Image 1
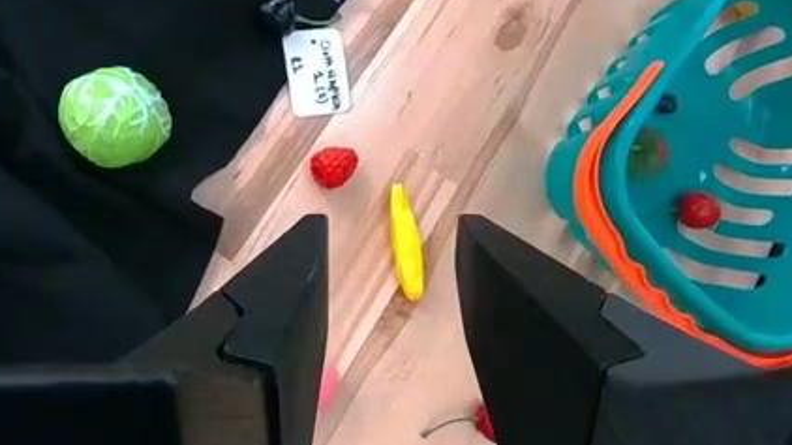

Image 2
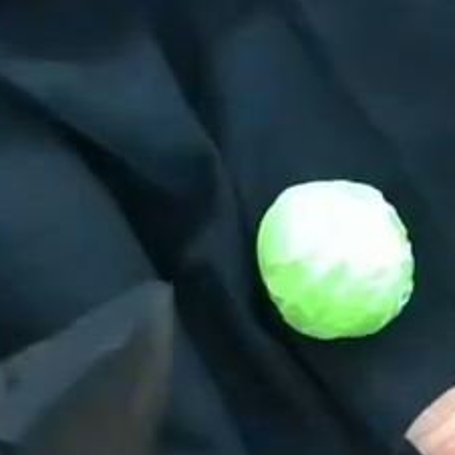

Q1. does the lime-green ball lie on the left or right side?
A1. right

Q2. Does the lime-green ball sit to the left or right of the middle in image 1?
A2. left

